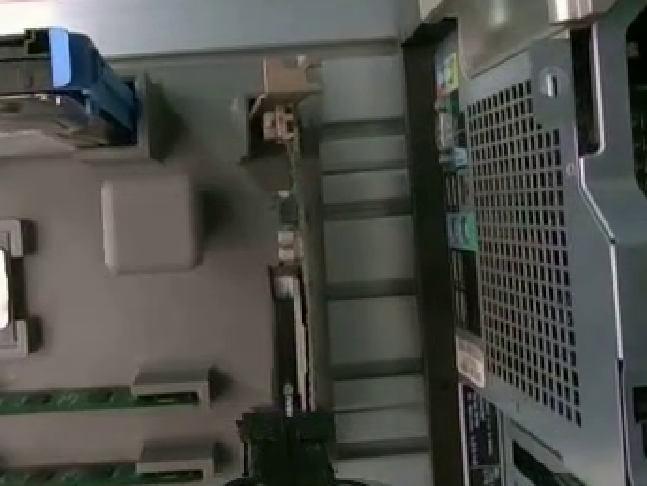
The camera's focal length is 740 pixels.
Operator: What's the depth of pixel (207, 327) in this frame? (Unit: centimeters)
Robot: About 35.6 centimeters.
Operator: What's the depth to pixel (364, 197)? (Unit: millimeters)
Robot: About 372 millimeters.
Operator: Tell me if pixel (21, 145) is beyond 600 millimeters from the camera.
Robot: Nope.
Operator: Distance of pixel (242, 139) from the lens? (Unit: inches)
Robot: About 12.7 inches.
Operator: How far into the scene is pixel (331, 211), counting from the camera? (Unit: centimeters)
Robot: About 37.0 centimeters.
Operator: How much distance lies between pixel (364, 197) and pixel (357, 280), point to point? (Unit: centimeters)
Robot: About 4.1 centimeters.
